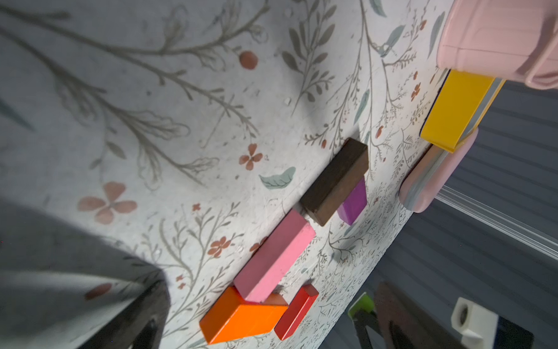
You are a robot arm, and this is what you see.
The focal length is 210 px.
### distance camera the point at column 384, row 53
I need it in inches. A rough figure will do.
The point at column 384, row 53 is at a depth of 5in.

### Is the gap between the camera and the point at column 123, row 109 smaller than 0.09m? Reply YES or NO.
YES

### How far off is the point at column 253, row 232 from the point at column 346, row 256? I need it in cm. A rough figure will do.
The vector from the point at column 346, row 256 to the point at column 253, row 232 has a length of 25cm.

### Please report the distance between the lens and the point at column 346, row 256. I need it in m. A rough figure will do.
Looking through the camera, the point at column 346, row 256 is about 0.33m away.

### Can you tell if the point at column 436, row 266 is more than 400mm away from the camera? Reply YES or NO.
YES

